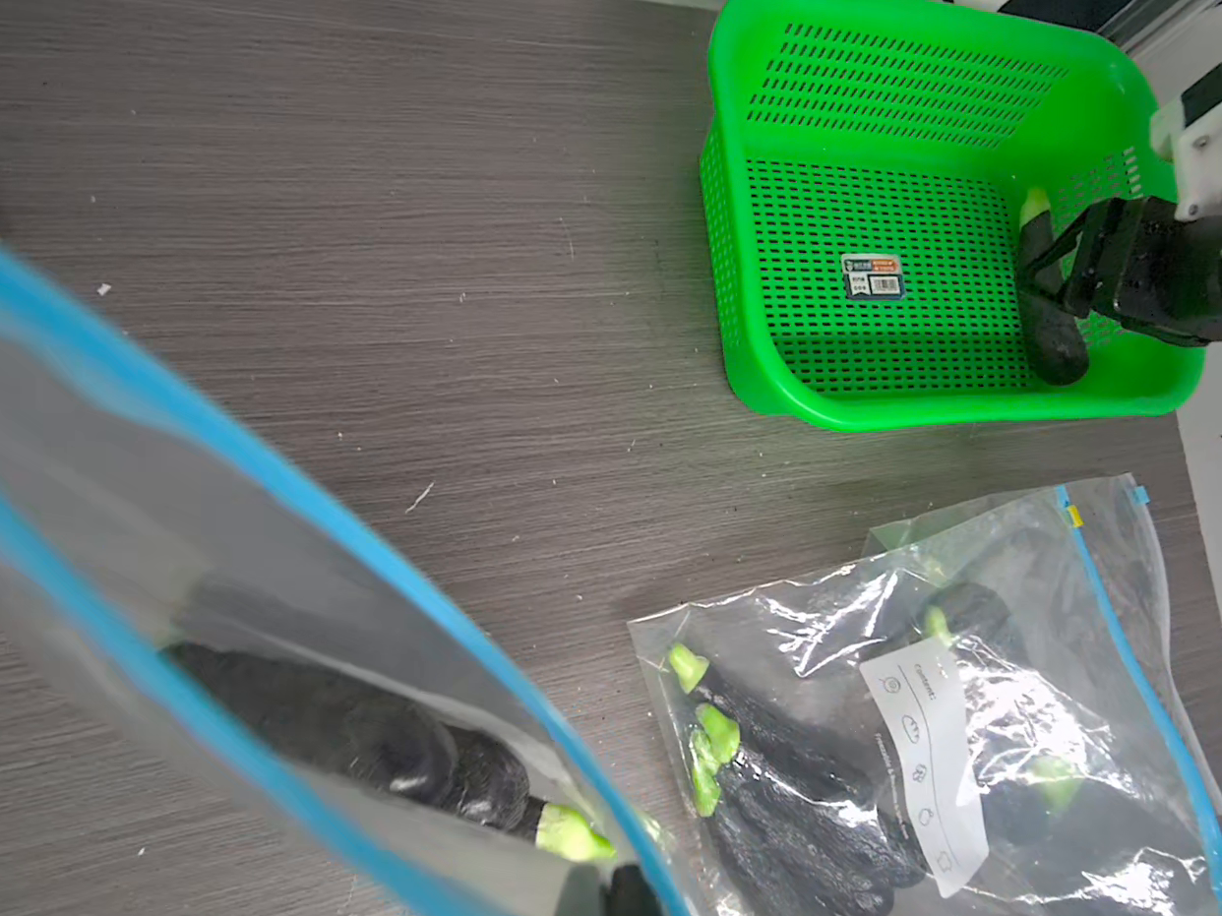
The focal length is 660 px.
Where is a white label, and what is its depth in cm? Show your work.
Location: (916, 688)
Edge pixels: (902, 648), (971, 876)
Size in pixels = √((971 - 902)² + (876 - 648)²) = 238 px
Physical size ≈ 13.3 cm
Depth = focal length × physical size / size in pixels = 660 × 13.3 / 238 = 36.9 cm
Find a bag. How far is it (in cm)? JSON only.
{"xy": [936, 753], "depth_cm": 38.3}
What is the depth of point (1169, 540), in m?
0.569
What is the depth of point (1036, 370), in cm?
53.0
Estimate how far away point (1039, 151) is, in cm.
52.6
